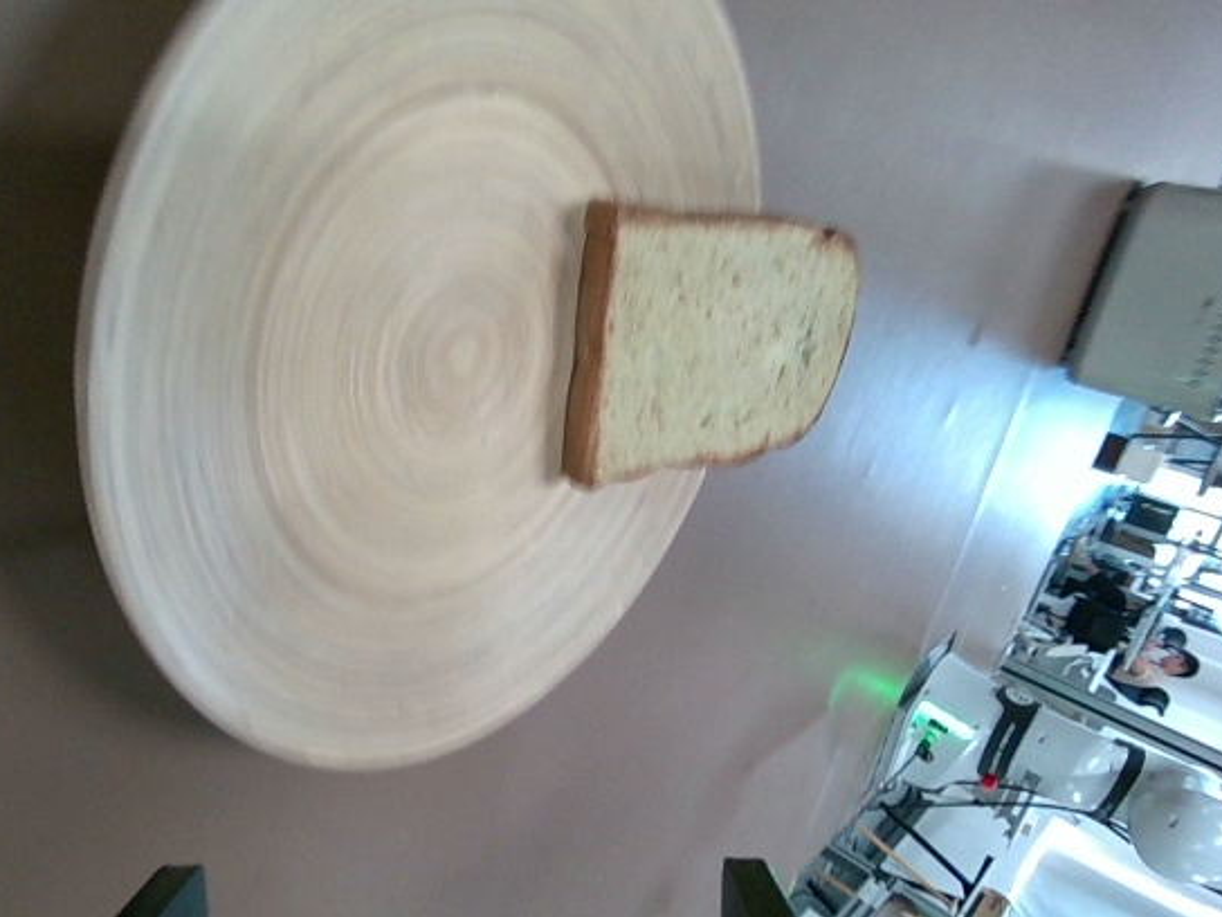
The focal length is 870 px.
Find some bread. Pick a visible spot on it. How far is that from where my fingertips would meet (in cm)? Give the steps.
Where the fingertips would meet: at (469, 878), depth ~ 16.4 cm
Bread: at (713, 315), depth ~ 36.7 cm
Ahead = object depth - fingertip depth = 36.7 - 16.4 = 20.3 cm
Right of the fingertips ~ 9.0 cm
Down from the fingertips ~ -16.1 cm
Distance = sqrt(ahead**2 + right**2 + down**2) = sqrt(20.3**2 + 9.0**2 + (-16.1)**2) = 27.4 cm
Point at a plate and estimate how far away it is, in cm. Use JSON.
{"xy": [353, 556], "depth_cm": 31.2}
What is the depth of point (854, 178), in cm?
51.2
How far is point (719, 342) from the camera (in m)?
0.376
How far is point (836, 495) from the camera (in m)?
0.701
